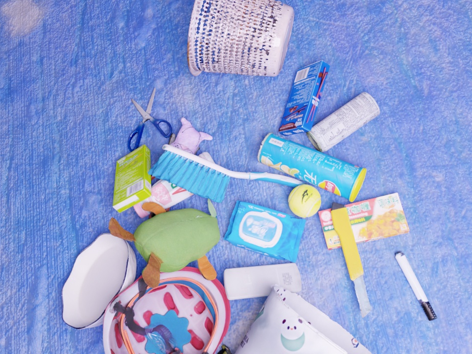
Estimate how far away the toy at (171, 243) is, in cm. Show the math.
Edges: (109, 231), (219, 231)
Actual size parallel to the image plane ≈ 21.3 cm
Apparent size = 219 - 109 = 110 px
Focal length ≈ 450 px
Distance = focal length · actual size / apparent size = 450 · 21.3 / 110 = 87.1 cm
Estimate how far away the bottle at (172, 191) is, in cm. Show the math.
Edges: (135, 212), (214, 162)
Actual size parallel to the image plane ≈ 20.1 cm
Apparent size = √((214 - 135)² + (212 - 162)²) = 93 px
Distance = focal length · actual size / apparent size = 450 · 20.1 / 93 = 97.3 cm
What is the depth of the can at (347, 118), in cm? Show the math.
Edges: (312, 143), (375, 100)
Actual size parallel to the image plane ≈ 15.8 cm
Apparent size = √((375 - 312)² + (143 - 100)²) = 76 px
Distance = focal length · actual size / apparent size = 450 · 15.8 / 76 = 93.6 cm
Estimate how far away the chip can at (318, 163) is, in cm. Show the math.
Edges: (259, 147), (362, 185)
Actual size parallel to the image plane ≈ 22.2 cm
Apparent size = √((362 - 259)² + (185 - 147)²) = 110 px
Distance = focal length · actual size / apparent size = 450 · 22.2 / 110 = 90.8 cm
